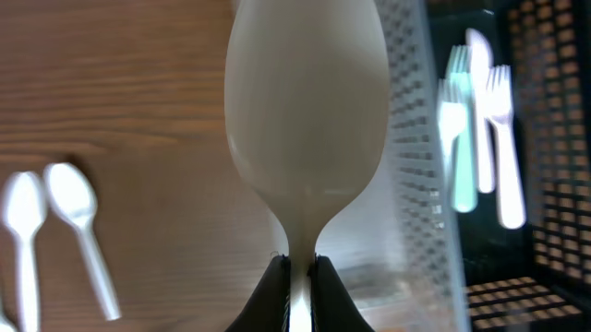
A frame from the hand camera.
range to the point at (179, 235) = 30.4 cm.
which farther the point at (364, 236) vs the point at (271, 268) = The point at (364, 236).
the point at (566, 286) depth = 25.9 cm.
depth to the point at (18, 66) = 29.4 cm.
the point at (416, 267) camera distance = 28.5 cm.
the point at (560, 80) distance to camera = 23.4 cm.
